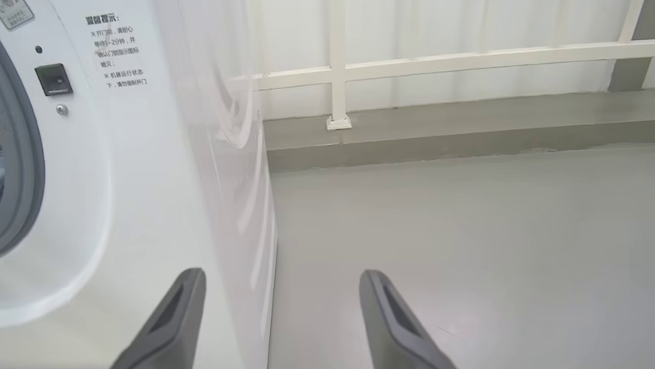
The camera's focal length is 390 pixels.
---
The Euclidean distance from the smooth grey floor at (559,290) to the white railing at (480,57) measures 766 mm.
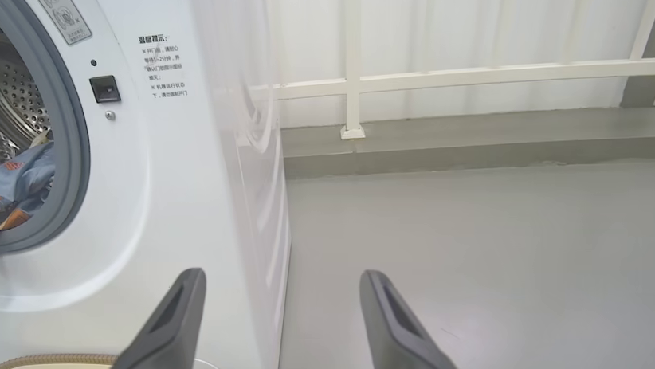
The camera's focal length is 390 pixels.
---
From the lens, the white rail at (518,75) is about 1297 mm away.
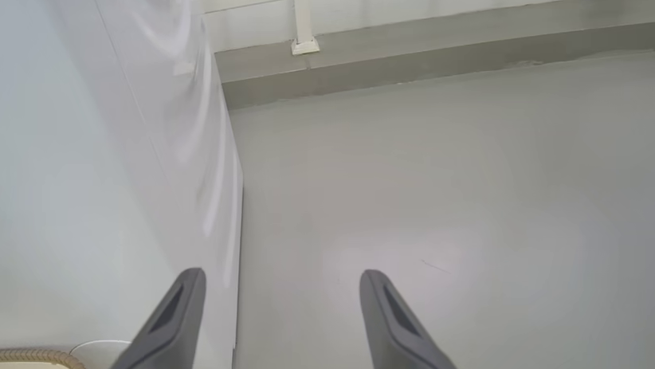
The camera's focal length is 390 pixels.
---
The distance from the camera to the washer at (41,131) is 223 mm.
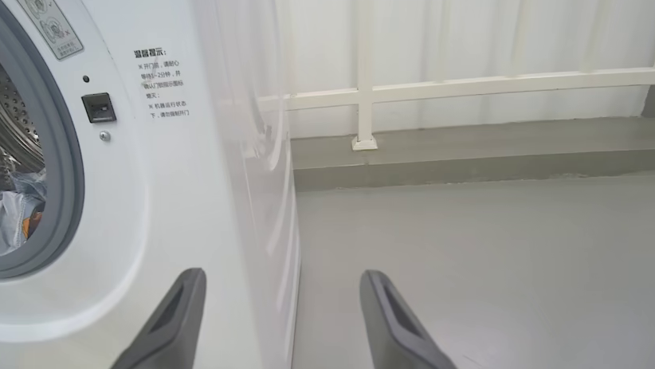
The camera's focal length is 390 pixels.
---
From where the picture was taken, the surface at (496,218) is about 999 mm away.
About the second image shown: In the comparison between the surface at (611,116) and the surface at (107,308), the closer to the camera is the surface at (107,308).
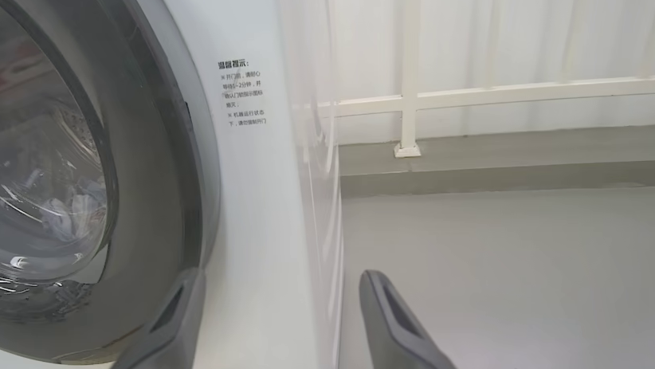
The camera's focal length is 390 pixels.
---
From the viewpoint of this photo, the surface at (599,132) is 1294 mm away.
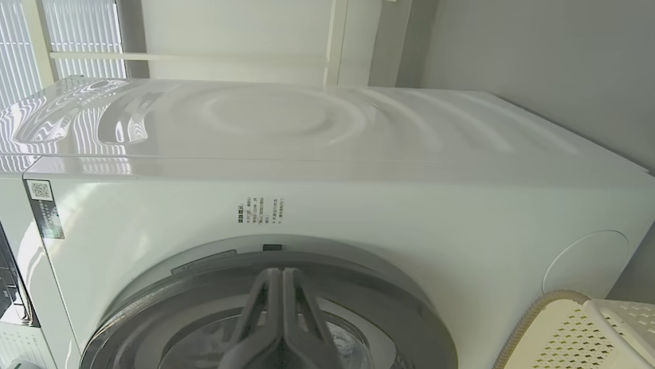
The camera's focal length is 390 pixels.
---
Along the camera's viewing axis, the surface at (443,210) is 437 mm out.
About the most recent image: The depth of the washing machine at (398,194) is 421 mm.
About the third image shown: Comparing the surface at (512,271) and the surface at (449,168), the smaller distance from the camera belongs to the surface at (512,271).
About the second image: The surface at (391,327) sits 86 mm from the camera.
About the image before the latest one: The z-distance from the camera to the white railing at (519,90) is 1225 mm.
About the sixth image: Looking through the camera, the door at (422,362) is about 470 mm away.
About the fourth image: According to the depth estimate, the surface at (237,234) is 329 mm from the camera.
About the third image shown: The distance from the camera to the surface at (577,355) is 466 mm.
